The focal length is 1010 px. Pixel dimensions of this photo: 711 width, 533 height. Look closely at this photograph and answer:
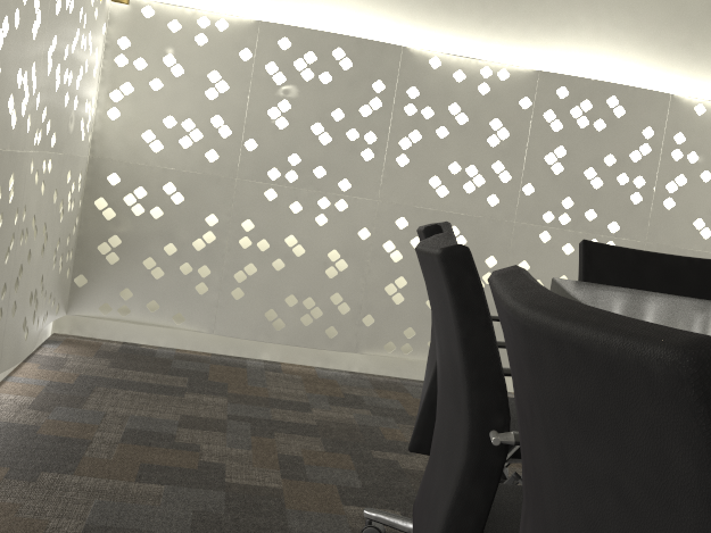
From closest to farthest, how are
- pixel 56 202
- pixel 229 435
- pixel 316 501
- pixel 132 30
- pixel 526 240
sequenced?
1. pixel 316 501
2. pixel 229 435
3. pixel 56 202
4. pixel 132 30
5. pixel 526 240

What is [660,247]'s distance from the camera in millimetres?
4376

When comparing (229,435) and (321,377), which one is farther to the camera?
(321,377)

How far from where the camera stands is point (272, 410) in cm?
347

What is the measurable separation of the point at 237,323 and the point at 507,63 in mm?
1620

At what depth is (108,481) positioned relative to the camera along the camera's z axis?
248 cm

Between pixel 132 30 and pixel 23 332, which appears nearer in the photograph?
pixel 23 332

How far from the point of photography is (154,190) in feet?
13.4

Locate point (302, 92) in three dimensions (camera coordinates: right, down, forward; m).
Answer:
(-0.22, -0.72, 4.13)

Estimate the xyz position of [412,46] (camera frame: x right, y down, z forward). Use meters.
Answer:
(0.24, -0.95, 4.31)

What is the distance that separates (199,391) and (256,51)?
1423 mm

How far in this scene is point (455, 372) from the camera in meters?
1.25

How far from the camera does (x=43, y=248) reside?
3.37m

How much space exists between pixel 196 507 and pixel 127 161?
79.5 inches

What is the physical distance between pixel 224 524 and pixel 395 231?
2112 mm

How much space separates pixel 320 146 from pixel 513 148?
823 millimetres

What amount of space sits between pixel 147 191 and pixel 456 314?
3.08 meters

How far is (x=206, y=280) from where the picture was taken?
4170 millimetres

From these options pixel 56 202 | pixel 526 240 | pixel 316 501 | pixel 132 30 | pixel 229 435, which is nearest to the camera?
pixel 316 501

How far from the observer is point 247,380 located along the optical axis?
3901 mm

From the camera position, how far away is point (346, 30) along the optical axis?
14.0ft

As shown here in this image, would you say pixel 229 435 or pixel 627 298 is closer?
pixel 627 298

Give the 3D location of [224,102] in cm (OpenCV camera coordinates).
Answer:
(-53, -67, 410)
